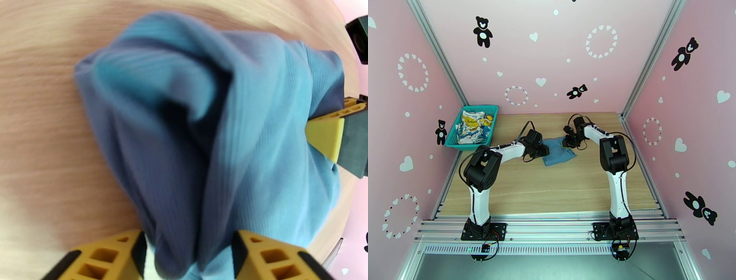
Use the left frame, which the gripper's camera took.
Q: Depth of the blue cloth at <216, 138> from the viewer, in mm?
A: 82 mm
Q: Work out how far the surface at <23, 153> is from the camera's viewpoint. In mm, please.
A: 65 mm
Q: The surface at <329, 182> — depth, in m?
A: 0.15 m
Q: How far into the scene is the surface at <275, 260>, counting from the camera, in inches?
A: 3 in
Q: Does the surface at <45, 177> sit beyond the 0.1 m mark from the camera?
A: No
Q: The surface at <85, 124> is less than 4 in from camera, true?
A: Yes
